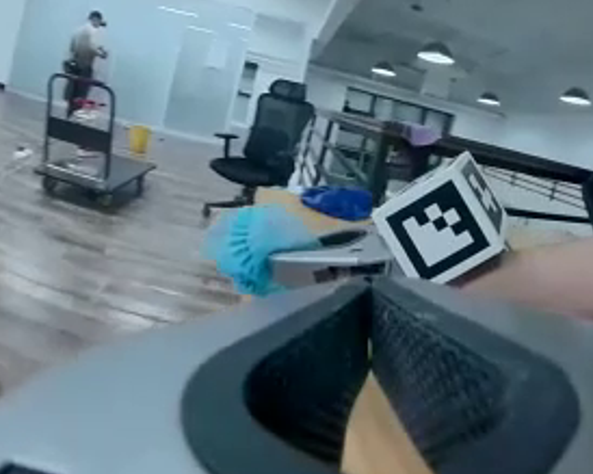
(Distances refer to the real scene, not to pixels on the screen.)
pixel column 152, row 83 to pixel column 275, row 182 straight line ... 377.8 cm
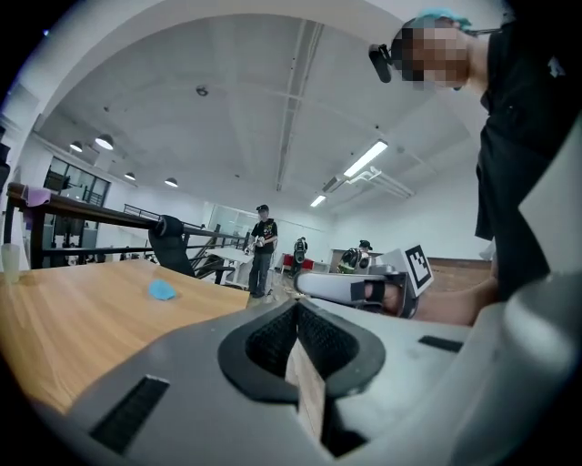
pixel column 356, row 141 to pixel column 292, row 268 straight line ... 427.8 cm
